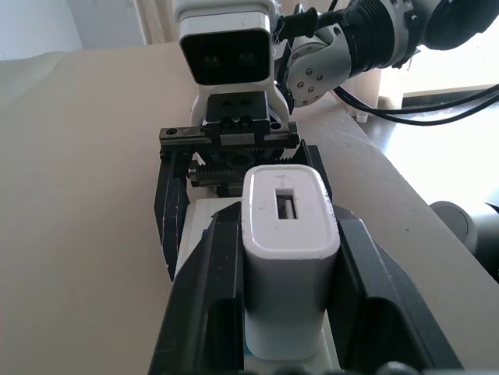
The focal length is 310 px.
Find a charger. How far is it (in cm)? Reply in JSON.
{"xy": [288, 235], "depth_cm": 7.1}
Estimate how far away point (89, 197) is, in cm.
22.2
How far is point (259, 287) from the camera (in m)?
0.073
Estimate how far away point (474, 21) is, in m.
0.240
